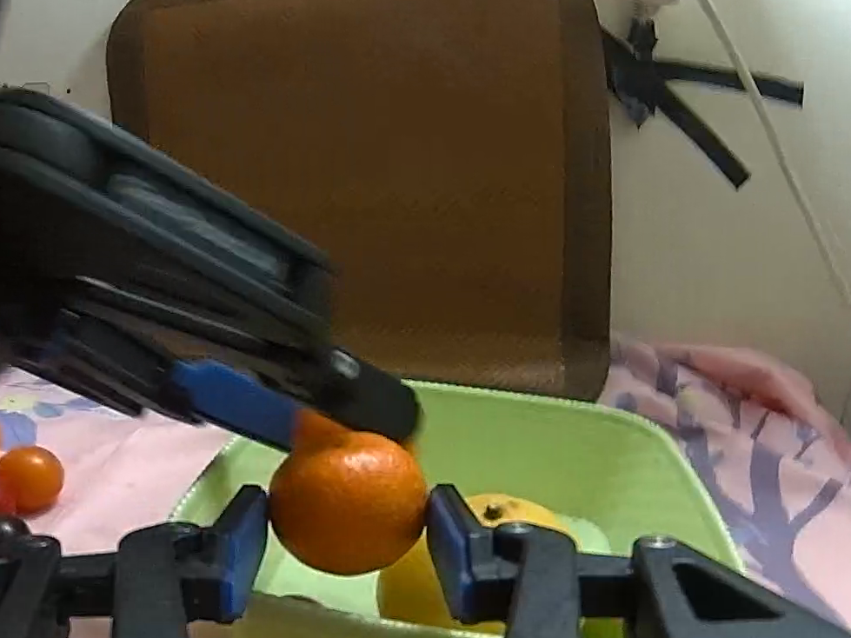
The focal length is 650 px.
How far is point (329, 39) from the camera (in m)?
0.436
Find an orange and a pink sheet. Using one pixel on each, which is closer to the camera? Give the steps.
Orange: pixel (349, 510), depth ≈ 13.5 cm
Pink sheet: pixel (838, 554), depth ≈ 24.2 cm
Compare the depths: 13.5 < 24.2
Answer: orange
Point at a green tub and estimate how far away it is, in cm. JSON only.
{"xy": [664, 440], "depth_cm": 25.3}
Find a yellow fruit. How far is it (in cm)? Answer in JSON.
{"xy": [411, 584], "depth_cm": 16.5}
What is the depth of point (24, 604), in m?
0.065
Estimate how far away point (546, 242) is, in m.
0.443
